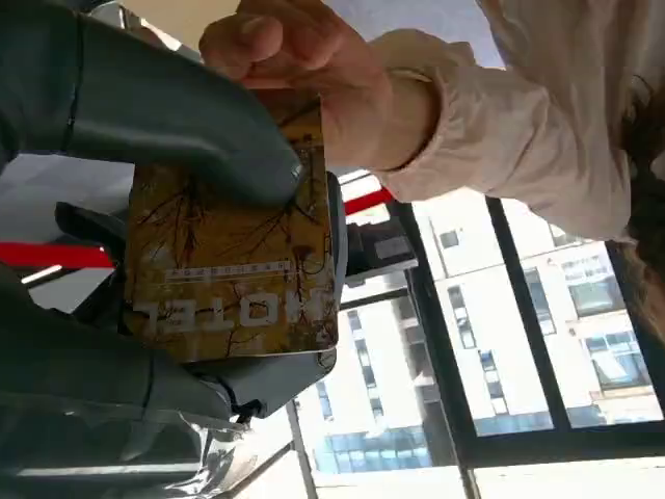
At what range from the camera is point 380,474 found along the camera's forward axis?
343.3 cm

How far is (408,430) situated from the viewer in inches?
133.99

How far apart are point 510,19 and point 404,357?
3041 millimetres

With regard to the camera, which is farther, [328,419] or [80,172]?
[328,419]

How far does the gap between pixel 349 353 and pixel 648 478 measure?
1991 millimetres

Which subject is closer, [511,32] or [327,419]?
[511,32]

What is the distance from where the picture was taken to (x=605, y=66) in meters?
0.621

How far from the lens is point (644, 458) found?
113.40 inches

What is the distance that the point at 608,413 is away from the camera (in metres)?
2.943

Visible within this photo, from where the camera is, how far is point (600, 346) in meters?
3.012

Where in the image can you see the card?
(230, 266)

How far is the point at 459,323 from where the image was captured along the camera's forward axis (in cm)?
332.4

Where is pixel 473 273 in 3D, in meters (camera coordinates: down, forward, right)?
(0.176, 3.321, 0.997)

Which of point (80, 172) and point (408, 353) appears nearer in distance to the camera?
point (80, 172)

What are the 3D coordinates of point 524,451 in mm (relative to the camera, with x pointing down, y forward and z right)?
(1339, 3065, 1257)

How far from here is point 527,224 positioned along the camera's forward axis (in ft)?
10.605

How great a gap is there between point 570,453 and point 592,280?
43.87 inches

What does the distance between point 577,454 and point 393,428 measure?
119.0 centimetres
